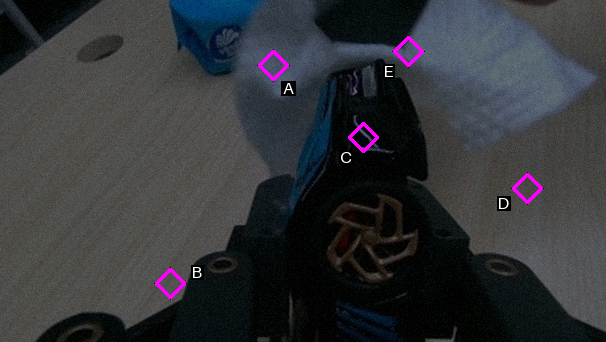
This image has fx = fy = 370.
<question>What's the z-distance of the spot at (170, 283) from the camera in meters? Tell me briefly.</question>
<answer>The spot at (170, 283) sits about 0.202 m away.</answer>
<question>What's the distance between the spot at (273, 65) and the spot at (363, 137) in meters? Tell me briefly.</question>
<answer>Roughly 0.035 m.</answer>
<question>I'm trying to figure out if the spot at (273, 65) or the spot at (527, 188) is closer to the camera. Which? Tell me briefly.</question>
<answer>Looks like the spot at (273, 65).</answer>
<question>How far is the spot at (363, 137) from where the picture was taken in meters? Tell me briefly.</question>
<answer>It's 0.076 m away.</answer>
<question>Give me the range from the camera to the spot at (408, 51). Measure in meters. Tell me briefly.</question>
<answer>The camera is 0.089 m from the spot at (408, 51).</answer>
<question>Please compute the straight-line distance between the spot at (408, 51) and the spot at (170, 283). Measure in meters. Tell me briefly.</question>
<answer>About 0.176 m.</answer>
